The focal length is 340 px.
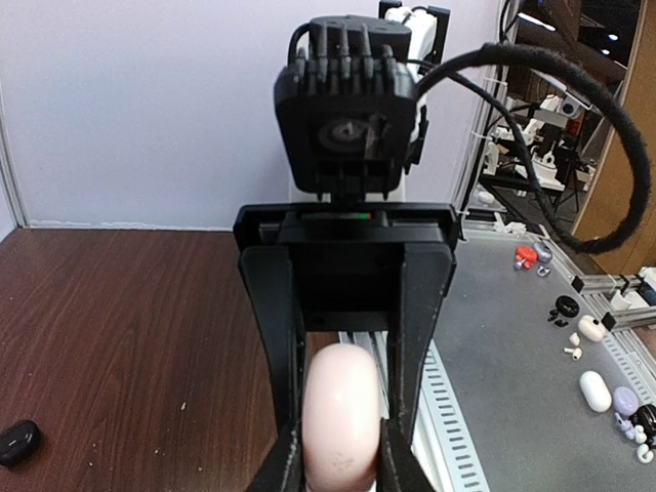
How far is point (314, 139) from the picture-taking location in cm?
8.9

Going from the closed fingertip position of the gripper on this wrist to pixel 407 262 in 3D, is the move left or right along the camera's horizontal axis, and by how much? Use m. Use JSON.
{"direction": "right", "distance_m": 0.025}

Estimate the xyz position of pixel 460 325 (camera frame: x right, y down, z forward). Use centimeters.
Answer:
(18.3, 10.1, 48.2)

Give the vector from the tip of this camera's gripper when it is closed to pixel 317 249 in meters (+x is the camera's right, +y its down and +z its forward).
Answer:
(-0.009, -0.056, 0.043)

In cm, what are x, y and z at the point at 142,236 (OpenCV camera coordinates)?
(-36.4, -3.8, 57.8)

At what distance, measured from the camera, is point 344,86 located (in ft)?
0.23

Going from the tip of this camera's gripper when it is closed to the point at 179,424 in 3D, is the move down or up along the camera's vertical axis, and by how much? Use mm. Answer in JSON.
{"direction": "down", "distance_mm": 123}

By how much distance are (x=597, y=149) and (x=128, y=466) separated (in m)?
3.70

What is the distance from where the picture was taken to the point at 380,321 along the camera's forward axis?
171 mm

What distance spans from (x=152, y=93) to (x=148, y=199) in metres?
0.21

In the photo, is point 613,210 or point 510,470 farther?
point 613,210

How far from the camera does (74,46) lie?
0.43 meters

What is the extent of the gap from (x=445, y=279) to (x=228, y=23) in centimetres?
56.6

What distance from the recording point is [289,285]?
0.414 feet

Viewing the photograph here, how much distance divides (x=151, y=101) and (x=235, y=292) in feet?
1.25

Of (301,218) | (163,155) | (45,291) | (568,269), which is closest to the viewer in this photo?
(301,218)

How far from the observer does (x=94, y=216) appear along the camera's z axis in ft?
2.06

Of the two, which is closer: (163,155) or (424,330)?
(424,330)

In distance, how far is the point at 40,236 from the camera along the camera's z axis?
21.03 inches

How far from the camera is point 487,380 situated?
1.309 ft

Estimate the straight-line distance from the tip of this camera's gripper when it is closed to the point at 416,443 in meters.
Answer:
0.28

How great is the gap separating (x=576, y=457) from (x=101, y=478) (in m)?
0.52

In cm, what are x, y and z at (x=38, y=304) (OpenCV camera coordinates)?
(-46.3, 7.5, 39.5)

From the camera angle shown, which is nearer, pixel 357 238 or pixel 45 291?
pixel 357 238

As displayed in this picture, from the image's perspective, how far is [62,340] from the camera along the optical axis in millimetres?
357

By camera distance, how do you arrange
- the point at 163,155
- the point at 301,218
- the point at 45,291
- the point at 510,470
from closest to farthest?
the point at 301,218 → the point at 510,470 → the point at 45,291 → the point at 163,155

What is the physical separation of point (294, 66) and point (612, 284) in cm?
81.4
